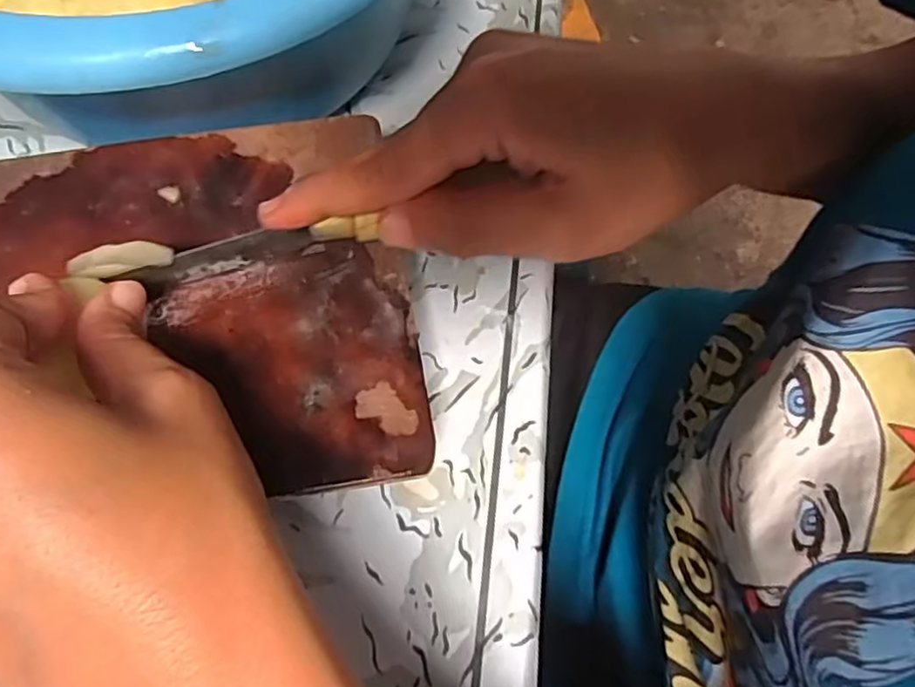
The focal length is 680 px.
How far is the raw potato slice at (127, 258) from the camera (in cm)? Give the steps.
Endpoints: (66, 273), (169, 247)
Real span ~ 3.3 cm
Span in pixels = sqrt((169 - 66)**2 + (273 - 247)**2) = 106 px
Distance = focal length * real span / span in pixels = 680 * 3.3 / 106 = 21.2 cm
